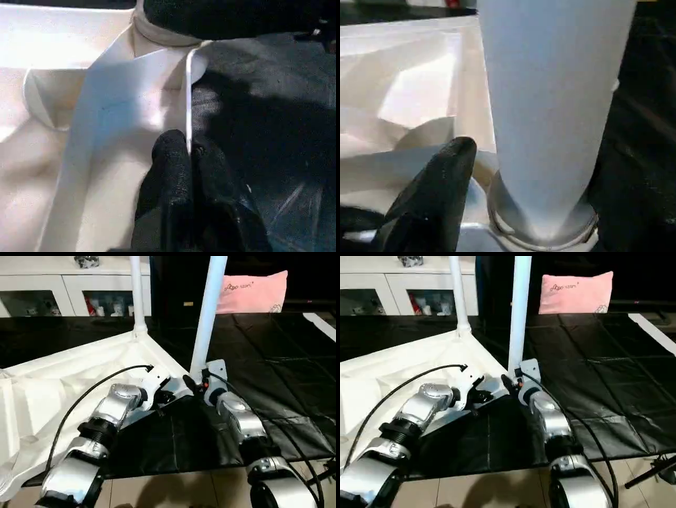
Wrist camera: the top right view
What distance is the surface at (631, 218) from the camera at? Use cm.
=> 6.8 centimetres.
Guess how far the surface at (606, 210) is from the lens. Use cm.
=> 7.6 centimetres.
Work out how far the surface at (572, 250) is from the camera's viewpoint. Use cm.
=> 9.3 centimetres.
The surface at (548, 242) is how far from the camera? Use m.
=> 0.091 metres.
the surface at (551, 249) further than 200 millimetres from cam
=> Nope.
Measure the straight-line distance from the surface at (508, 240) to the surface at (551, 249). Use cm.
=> 1.8 centimetres.
